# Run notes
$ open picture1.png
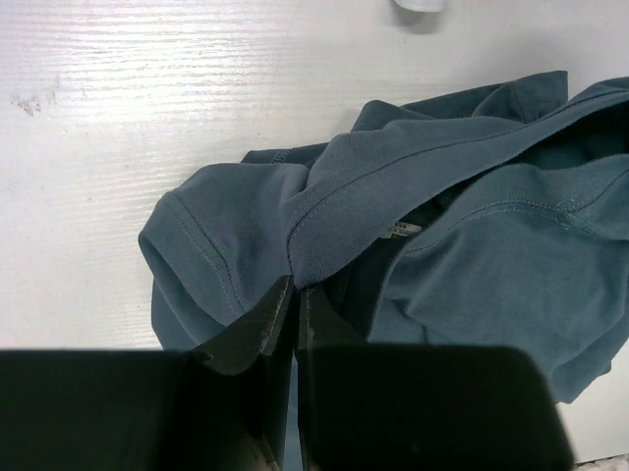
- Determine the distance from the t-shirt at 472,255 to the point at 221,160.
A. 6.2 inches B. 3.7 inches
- A
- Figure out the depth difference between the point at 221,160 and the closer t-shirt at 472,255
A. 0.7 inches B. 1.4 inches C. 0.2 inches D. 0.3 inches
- B
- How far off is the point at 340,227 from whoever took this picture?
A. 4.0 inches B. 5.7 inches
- B
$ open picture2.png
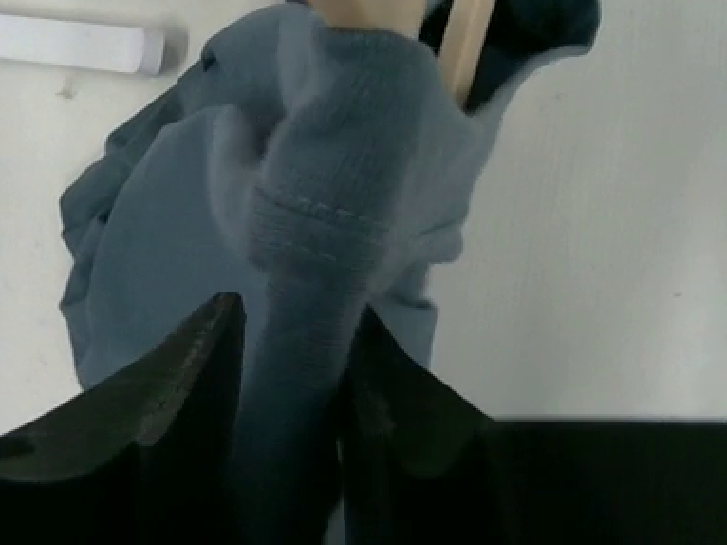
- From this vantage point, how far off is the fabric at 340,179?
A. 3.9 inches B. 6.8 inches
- A
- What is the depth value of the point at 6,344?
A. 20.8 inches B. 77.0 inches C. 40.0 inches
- A
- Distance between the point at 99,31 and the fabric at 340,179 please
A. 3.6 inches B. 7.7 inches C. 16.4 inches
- C
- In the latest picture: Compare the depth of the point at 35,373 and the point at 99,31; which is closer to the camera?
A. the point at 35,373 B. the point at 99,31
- B
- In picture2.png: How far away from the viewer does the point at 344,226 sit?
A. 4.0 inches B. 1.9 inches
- A
